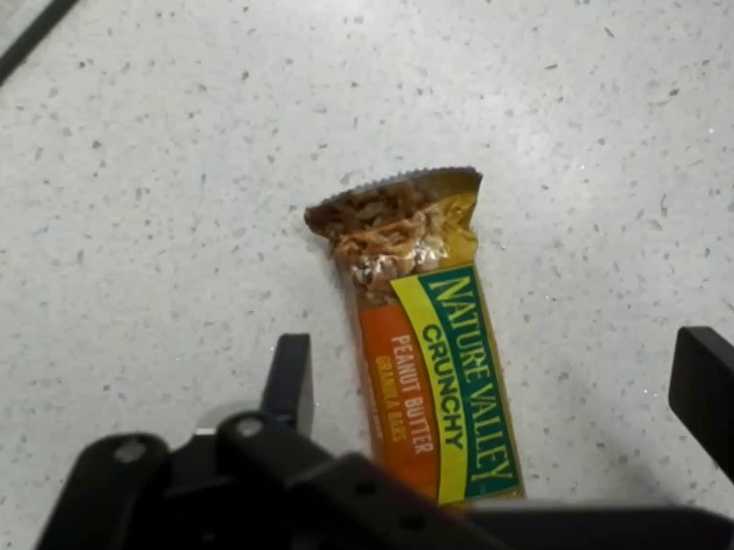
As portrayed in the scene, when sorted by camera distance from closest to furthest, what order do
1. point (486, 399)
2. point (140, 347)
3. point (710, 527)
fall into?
point (710, 527) < point (486, 399) < point (140, 347)

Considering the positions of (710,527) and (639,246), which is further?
(639,246)

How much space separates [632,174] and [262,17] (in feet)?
0.426

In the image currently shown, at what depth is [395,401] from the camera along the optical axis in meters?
0.192

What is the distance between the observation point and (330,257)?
217mm

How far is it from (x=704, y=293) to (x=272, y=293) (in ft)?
0.452

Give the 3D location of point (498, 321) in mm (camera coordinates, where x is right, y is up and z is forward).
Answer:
(42, -15, 216)

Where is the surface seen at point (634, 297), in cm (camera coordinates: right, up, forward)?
(8.5, -0.7, 21.5)

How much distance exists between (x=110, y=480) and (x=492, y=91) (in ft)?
0.555

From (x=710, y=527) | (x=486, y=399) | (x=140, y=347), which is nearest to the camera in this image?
(x=710, y=527)

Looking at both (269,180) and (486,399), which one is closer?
(486,399)

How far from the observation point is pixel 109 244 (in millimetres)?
218

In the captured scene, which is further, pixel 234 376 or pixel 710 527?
pixel 234 376

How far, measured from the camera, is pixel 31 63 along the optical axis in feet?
0.727

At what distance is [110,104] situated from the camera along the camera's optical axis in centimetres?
22.1

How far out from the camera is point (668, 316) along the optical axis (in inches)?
8.46

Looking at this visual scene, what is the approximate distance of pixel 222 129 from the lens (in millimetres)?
220

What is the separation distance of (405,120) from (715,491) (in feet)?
0.502

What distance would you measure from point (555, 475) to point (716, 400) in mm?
82

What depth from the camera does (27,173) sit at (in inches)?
8.66

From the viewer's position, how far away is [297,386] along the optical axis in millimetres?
130

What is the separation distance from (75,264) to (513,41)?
159 mm

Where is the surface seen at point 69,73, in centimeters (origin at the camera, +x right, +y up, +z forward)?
(-9.7, 6.6, 22.1)
